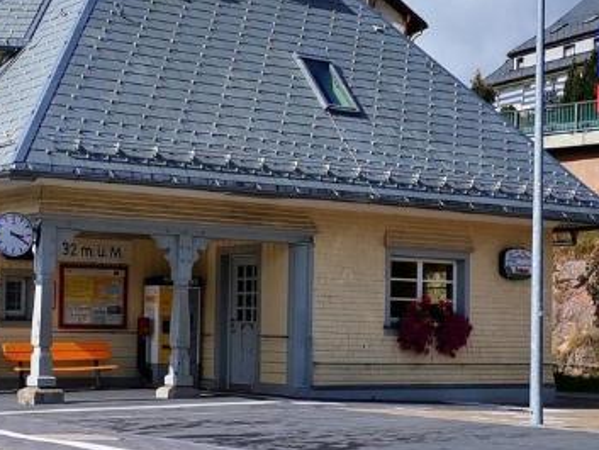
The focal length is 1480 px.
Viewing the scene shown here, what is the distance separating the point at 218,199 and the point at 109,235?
2.56 m

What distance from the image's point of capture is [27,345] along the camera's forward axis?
2261 centimetres

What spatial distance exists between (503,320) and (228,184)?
21.6 ft

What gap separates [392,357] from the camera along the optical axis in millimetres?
23748

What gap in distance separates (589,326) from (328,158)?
18.8 metres

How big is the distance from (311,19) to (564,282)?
57.4ft

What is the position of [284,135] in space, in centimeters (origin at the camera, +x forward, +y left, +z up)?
(2290, 24, 139)

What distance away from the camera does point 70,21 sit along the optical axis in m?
22.7

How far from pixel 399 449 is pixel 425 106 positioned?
12.3 m

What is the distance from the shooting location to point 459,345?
79.6 feet

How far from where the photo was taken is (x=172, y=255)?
70.2 feet

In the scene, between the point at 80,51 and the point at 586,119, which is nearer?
the point at 80,51

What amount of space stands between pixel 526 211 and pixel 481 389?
305cm

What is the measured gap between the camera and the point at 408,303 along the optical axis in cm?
2414

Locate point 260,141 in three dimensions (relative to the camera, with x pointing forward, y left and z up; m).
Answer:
(22.41, 0.59, 1.26)

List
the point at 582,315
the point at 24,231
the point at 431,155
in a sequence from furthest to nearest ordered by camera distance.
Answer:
the point at 582,315 > the point at 431,155 > the point at 24,231

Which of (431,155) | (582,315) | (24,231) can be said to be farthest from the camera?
(582,315)

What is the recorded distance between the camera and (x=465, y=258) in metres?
24.7

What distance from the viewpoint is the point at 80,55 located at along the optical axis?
2181 cm

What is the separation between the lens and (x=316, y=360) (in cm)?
2270

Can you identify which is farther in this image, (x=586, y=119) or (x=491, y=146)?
(x=586, y=119)

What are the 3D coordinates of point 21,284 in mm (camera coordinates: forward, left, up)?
(23174, 4383, -939)
